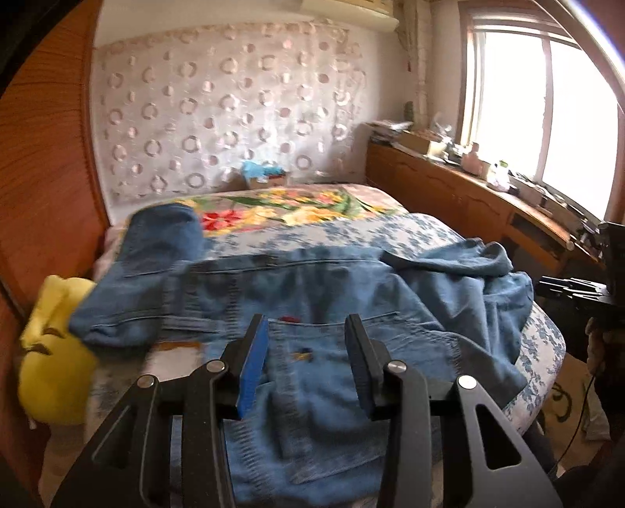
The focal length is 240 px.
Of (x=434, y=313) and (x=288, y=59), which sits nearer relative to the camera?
(x=434, y=313)

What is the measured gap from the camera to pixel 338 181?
205.0cm

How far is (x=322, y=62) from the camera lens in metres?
1.431

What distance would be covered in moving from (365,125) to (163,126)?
166.2 centimetres

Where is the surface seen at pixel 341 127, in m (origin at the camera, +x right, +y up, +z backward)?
(0.296, 1.134, -1.785)

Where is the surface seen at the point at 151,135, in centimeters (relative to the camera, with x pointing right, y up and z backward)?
(-116.5, 95.4, -135.6)

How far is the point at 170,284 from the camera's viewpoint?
0.203 meters

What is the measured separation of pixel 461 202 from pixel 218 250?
142.3 cm

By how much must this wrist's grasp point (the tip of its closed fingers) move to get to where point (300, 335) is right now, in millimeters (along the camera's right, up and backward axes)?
(-5, -30, -80)

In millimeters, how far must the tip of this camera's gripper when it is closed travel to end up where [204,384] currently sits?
74

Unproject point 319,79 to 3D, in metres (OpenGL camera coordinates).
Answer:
(0.101, 1.449, -1.511)

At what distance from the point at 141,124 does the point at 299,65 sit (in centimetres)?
128.5

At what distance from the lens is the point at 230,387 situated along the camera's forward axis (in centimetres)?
6.6

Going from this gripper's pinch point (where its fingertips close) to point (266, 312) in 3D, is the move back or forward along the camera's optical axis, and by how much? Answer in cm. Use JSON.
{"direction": "forward", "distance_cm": 9.1}

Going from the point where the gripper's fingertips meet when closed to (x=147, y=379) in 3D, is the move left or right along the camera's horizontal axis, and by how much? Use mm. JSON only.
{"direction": "left", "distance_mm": 53}

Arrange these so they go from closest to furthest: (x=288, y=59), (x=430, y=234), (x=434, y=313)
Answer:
(x=434, y=313), (x=430, y=234), (x=288, y=59)

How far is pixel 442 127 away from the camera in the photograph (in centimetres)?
146.6

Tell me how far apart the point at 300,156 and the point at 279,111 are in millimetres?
421

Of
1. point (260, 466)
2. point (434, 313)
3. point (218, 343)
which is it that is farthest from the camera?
point (434, 313)

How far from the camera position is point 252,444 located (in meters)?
0.131

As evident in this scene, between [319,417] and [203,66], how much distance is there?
2013 millimetres

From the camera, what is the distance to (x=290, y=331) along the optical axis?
0.694 feet

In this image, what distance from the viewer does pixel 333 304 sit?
0.238 metres

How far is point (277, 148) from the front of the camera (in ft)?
5.838

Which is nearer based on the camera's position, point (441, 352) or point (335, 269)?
point (441, 352)

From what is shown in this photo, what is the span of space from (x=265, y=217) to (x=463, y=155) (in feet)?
4.730
